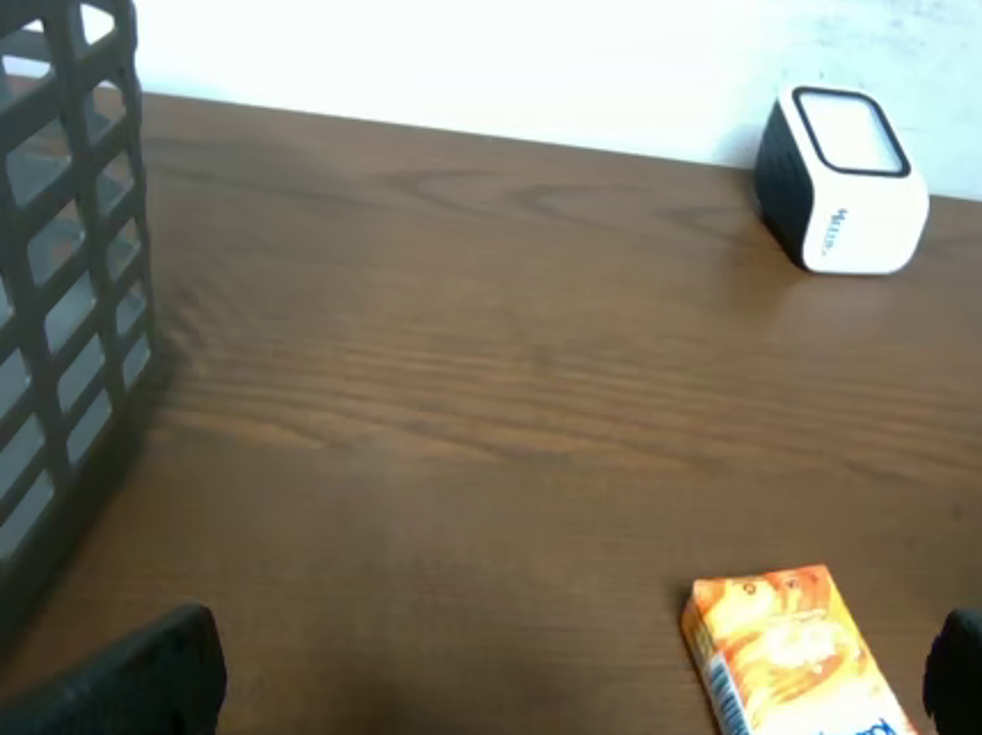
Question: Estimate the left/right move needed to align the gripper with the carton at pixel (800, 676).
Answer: 7.7 cm right, more or less.

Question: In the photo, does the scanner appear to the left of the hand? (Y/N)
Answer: N

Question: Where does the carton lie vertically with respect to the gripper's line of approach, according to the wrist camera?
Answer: 12.2 cm down in the tool frame.

